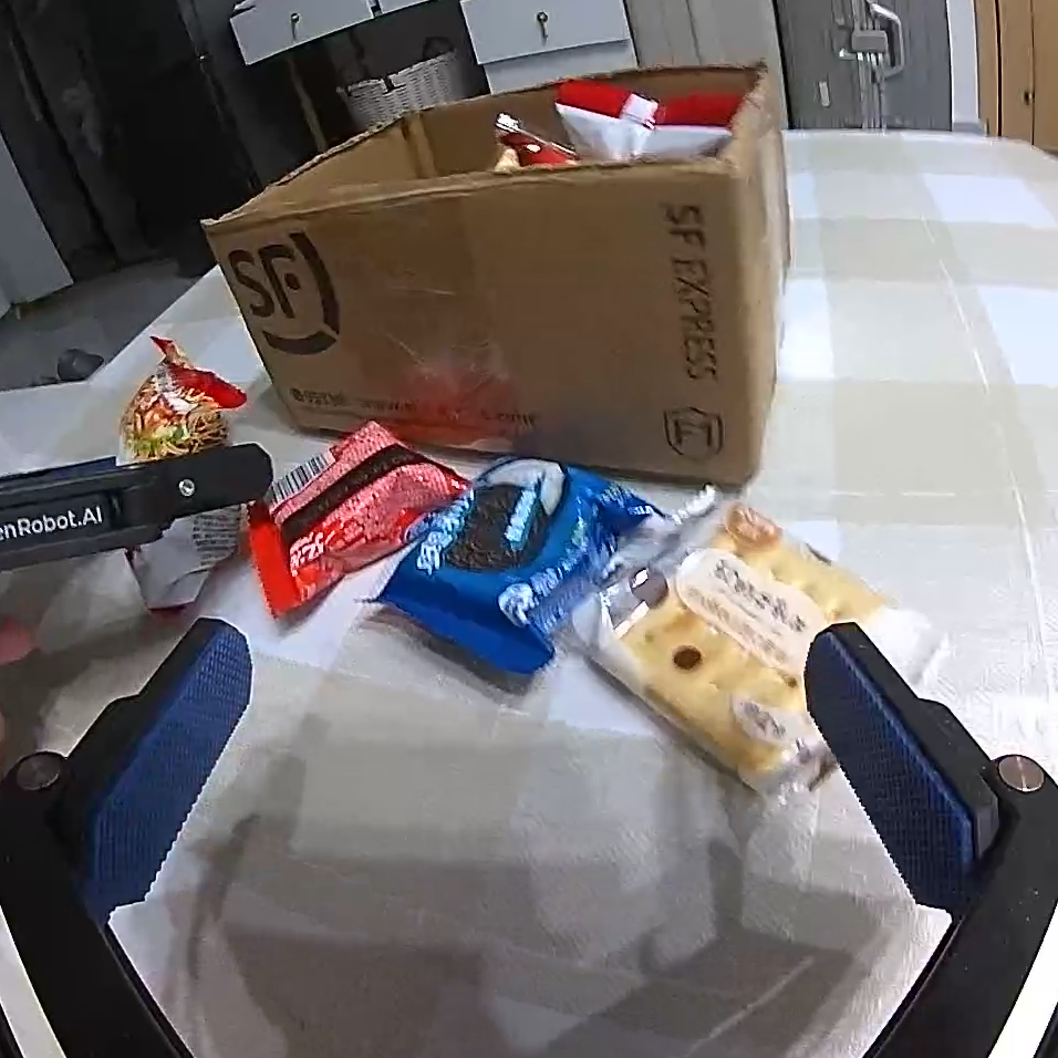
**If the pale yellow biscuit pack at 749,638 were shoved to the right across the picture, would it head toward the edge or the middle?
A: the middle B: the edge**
B

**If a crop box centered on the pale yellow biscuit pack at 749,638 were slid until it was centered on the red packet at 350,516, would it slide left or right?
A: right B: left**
B

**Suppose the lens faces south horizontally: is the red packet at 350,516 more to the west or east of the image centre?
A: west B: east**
B

